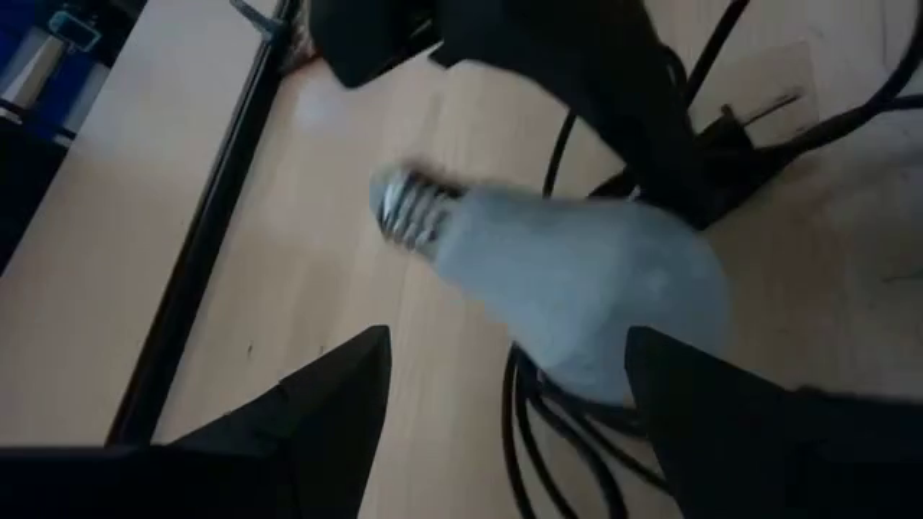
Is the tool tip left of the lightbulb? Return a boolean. true
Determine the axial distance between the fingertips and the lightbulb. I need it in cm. roughly 2 centimeters
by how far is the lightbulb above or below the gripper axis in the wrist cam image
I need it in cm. 1 centimeter up
